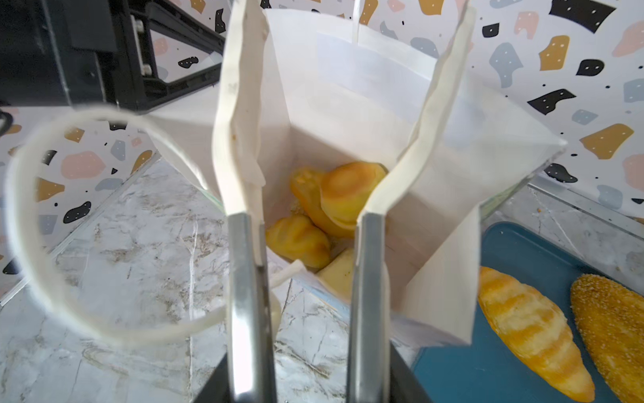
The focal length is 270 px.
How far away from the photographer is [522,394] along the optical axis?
1.003 feet

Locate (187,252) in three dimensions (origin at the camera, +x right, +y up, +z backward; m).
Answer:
(-0.208, -0.072, -0.405)

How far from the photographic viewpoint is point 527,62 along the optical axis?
1.120 ft

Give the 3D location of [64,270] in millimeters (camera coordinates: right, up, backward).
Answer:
(-403, -101, -403)

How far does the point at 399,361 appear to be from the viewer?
7.8 cm

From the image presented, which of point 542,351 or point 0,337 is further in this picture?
point 0,337

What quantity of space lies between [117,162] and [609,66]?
74.1cm

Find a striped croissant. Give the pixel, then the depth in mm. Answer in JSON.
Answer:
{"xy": [534, 331], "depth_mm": 290}

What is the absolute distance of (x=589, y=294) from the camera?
32.1cm

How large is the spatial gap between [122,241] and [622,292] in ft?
2.164

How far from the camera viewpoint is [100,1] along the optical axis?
0.363 feet

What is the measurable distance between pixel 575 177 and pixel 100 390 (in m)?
0.714

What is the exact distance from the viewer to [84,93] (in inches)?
4.58

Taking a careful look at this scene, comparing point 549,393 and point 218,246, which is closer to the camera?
point 549,393

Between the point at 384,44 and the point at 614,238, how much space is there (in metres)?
0.432

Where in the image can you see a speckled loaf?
[637, 348]

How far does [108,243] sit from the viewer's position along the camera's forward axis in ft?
1.373

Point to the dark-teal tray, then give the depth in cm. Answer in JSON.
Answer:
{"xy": [493, 388], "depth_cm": 31.0}

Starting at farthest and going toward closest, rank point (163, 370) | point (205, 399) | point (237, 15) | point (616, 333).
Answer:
1. point (163, 370)
2. point (616, 333)
3. point (237, 15)
4. point (205, 399)

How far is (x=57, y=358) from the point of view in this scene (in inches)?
13.88
